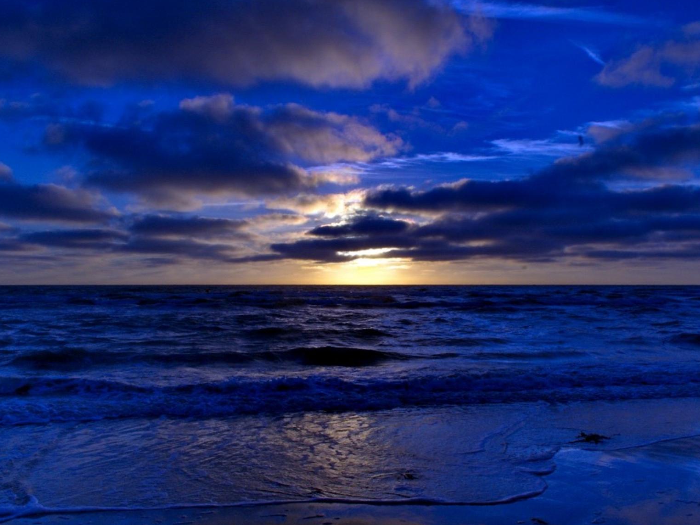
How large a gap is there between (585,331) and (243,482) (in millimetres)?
19131

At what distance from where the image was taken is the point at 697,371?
1181 cm

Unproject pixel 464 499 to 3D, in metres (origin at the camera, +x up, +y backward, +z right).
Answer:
(-2.29, -4.71, 1.10)

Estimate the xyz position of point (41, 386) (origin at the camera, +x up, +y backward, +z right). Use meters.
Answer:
(-2.50, -9.77, -6.23)

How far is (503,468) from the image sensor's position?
555 cm

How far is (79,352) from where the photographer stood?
46.4 ft

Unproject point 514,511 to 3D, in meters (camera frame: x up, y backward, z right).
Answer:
(-2.27, -4.44, 1.50)

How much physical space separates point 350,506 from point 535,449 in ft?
9.46

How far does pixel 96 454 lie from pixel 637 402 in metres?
9.11

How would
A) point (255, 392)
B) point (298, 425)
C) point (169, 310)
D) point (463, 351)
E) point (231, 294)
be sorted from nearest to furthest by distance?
point (298, 425), point (255, 392), point (463, 351), point (169, 310), point (231, 294)

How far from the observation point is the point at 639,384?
1065 centimetres

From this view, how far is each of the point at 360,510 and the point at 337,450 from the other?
1.79 m

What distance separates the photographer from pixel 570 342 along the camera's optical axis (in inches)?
687

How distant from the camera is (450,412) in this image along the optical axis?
8301 millimetres

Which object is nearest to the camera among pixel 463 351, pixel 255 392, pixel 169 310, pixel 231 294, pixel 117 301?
pixel 255 392

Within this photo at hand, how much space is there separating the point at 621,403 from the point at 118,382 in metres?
9.87

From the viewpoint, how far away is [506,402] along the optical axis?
9.09 m

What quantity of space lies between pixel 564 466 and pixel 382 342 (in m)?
12.6

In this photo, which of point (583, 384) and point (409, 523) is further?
point (583, 384)

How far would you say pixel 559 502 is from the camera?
4628 mm

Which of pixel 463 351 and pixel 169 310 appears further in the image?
pixel 169 310

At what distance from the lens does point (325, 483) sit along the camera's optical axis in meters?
5.13

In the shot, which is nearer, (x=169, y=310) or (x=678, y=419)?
(x=678, y=419)
